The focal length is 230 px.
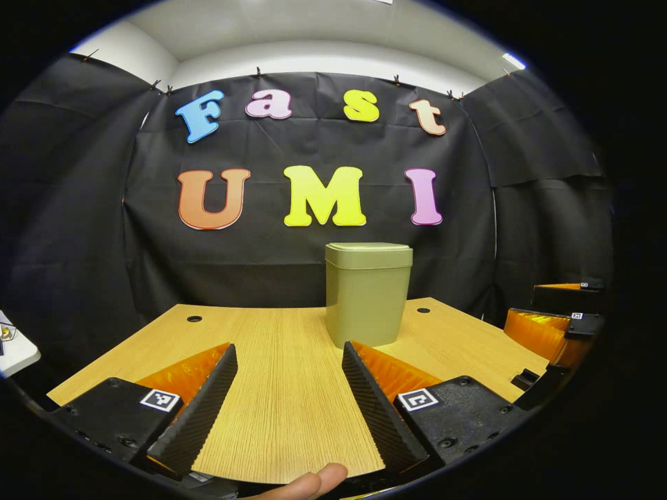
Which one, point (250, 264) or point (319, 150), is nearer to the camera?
point (250, 264)

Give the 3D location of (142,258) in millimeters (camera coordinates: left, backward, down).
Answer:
(755, -647, 36)

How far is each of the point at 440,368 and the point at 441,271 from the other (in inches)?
25.31

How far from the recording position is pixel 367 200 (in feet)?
3.018

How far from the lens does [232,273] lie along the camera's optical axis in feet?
2.497

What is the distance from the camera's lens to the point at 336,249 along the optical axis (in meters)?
0.492

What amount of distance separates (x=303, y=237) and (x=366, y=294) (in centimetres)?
45.1

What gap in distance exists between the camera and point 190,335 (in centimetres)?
46.8

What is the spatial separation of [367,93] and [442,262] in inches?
40.25

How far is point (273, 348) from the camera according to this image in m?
0.476

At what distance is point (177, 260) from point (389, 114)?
1235mm

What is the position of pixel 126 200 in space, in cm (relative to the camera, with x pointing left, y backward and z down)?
(85.9, -60.9, -25.6)

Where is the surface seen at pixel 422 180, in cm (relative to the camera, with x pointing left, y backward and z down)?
(-42.1, -92.1, -35.4)

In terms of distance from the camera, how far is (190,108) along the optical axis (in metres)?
0.720

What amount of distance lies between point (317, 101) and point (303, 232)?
2.494ft

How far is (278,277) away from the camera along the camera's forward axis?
2.665ft

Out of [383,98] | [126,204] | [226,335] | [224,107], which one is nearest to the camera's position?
[226,335]

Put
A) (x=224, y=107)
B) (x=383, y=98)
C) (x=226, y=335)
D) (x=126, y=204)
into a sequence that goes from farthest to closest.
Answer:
(x=383, y=98) > (x=224, y=107) > (x=126, y=204) > (x=226, y=335)

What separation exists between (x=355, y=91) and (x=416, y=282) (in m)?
1.120

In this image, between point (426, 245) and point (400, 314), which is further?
point (426, 245)

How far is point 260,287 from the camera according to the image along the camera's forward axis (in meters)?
0.791

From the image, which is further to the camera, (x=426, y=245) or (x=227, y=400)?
(x=426, y=245)

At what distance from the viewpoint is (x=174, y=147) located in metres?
0.700
